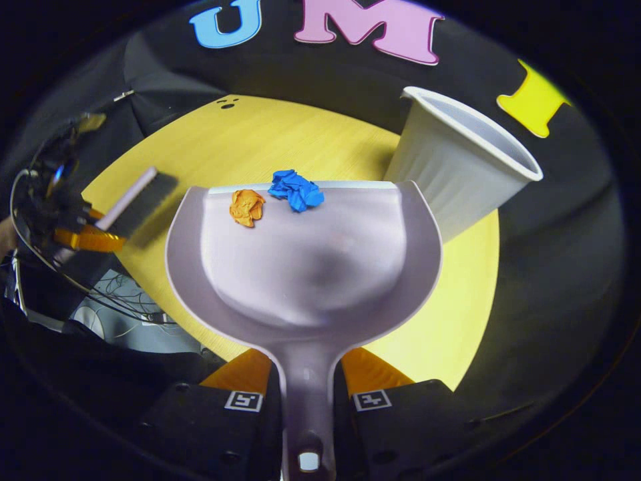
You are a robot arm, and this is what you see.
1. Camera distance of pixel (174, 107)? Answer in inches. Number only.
22.5
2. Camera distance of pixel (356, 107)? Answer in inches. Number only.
18.3
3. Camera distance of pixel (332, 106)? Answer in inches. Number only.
19.6
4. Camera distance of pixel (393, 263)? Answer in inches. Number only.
6.3
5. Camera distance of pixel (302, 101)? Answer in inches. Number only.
20.6
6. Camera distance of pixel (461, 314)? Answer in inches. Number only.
10.1
